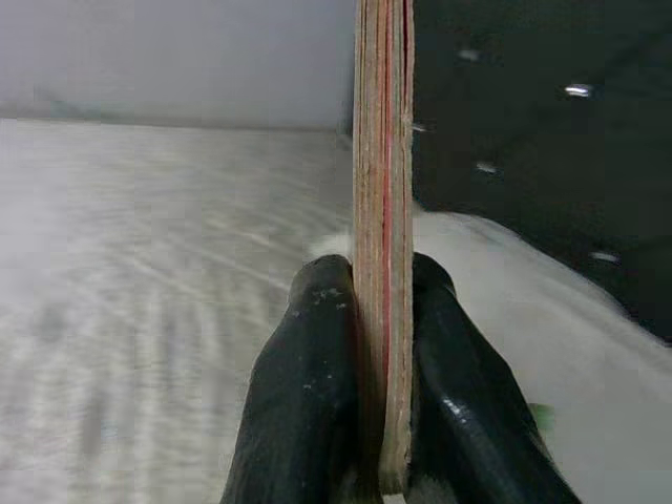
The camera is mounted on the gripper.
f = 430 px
Camera distance of the spot at column 143, row 347? Round it.
54 cm.
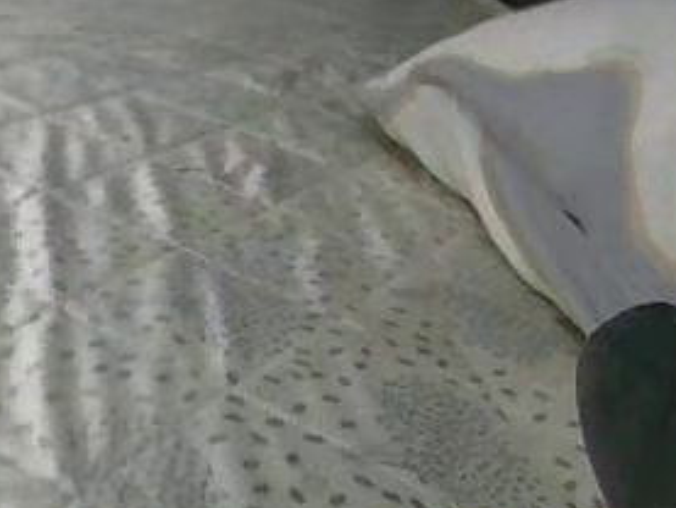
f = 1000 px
Camera distance of the spot at column 169, row 318? Round it.
48 cm.
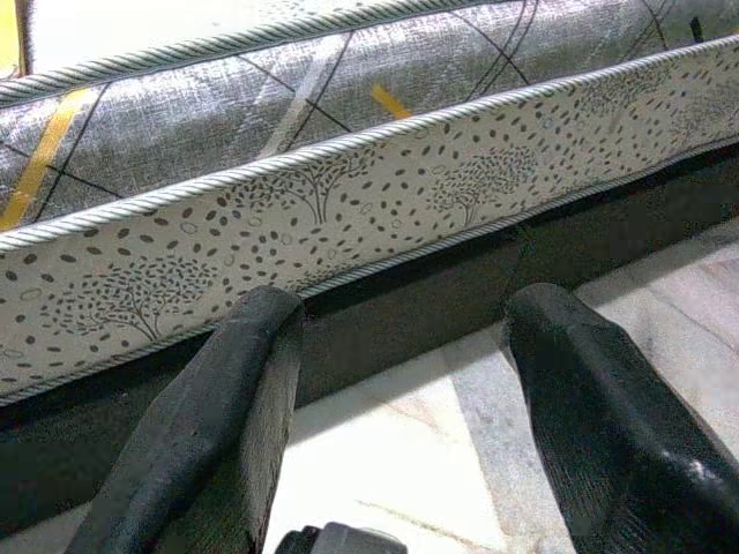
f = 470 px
Camera distance of the spot at column 465, row 268? Round it.
48 cm.
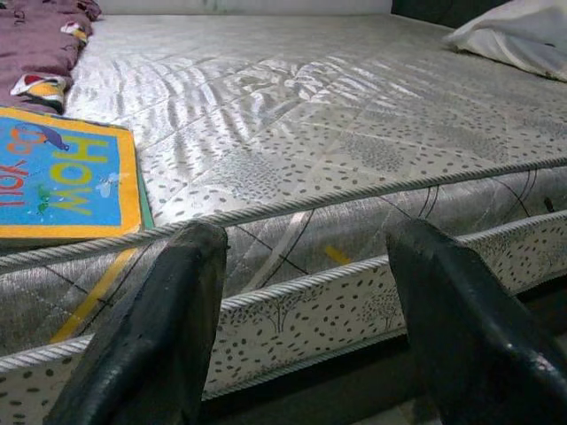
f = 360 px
Camera distance of the spot at column 102, row 277? Round it.
27 cm.
